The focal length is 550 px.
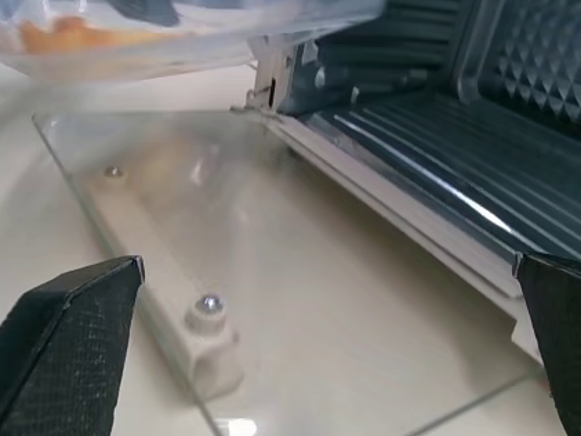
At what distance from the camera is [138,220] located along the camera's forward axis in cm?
28.7

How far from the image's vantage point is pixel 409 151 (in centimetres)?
33.9

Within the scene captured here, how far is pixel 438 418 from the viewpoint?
204 millimetres

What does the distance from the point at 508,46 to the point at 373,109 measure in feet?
0.453

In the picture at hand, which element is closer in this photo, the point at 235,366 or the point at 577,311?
the point at 577,311

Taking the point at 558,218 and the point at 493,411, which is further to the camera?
the point at 558,218

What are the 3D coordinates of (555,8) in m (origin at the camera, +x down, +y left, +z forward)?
(-0.158, -0.199, 0.404)

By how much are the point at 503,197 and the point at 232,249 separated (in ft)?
0.503

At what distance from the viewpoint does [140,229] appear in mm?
278

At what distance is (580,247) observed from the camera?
0.263 metres

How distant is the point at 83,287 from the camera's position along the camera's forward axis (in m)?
0.079

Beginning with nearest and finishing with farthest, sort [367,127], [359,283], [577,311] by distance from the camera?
1. [577,311]
2. [359,283]
3. [367,127]

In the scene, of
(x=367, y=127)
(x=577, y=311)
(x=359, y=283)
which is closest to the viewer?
(x=577, y=311)

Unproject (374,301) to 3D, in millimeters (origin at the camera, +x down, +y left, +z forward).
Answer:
(40, -40, 260)

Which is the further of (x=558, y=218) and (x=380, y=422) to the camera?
(x=558, y=218)

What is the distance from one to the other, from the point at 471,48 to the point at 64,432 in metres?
0.460

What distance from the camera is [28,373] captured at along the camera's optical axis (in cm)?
6.2

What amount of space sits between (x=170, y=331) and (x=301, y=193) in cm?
16.2

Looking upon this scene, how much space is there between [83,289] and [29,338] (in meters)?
0.013

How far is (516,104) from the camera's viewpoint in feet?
1.439

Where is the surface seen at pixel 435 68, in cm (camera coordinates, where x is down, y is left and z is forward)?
(-12.4, -12.0, 44.9)

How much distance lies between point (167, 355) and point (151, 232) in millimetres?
82

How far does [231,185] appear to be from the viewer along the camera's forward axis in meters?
0.350
